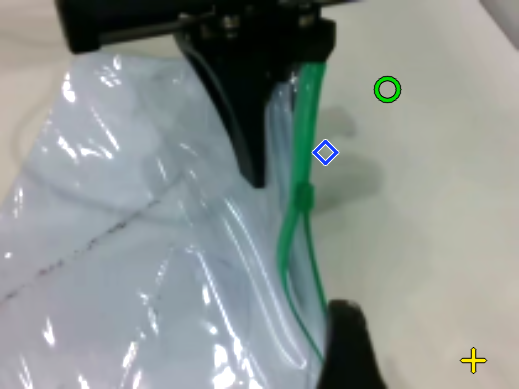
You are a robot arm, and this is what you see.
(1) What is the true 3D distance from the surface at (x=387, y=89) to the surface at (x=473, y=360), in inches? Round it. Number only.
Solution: 7
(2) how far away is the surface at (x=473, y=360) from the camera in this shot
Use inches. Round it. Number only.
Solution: 12
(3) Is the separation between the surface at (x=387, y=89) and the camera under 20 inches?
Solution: Yes.
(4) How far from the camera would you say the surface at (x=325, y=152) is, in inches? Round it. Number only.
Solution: 13
